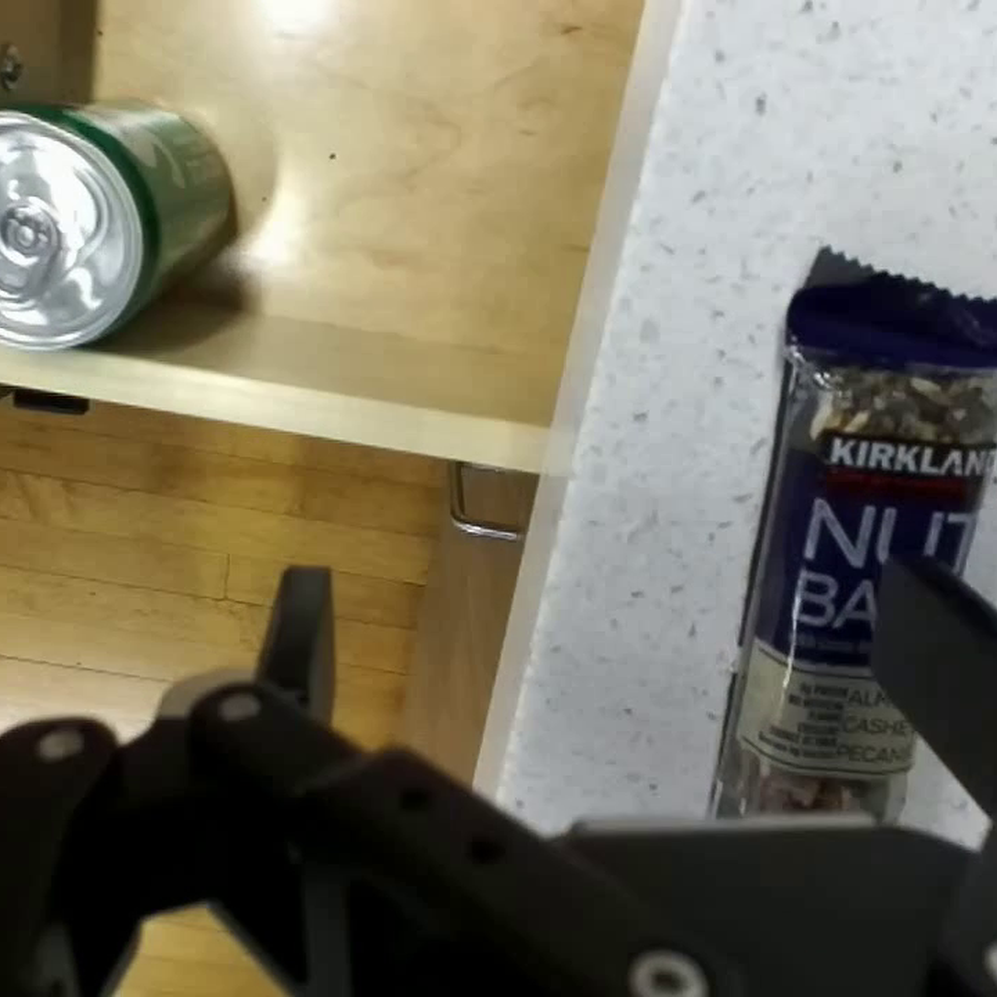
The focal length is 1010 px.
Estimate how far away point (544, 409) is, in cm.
28.4
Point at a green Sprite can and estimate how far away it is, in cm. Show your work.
Location: (69, 195)
Endpoints: (65, 107), (79, 344)
Size in the image = √((79 - 65)² + (344 - 107)²) = 237 px
Real size ≈ 5.3 cm
Distance from the camera = focal length × real size / size in the image = 1010 × 5.3 / 237 = 22.6 cm
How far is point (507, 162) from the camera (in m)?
0.325
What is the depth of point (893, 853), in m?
0.091
